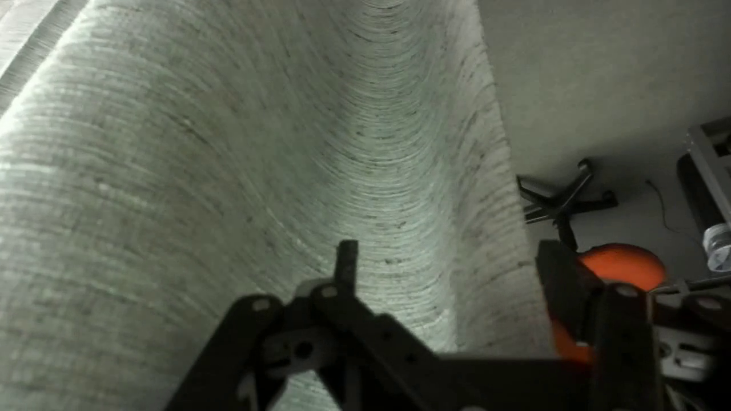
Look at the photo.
Question: How far from the camera would you say the spot at column 300, row 370 is? Roughly is fine.
Answer: 12 cm

Question: Does the camera see the spot at column 554, row 387 at a greater distance than the spot at column 589, row 294?
Answer: no

Question: From this vantage point, how far off is the spot at column 231, row 363? Roughly is fine.
Answer: 9 cm

Question: What depth would a depth sensor at the camera report for the spot at column 223, row 390? Roughly is fine.
Answer: 8 cm

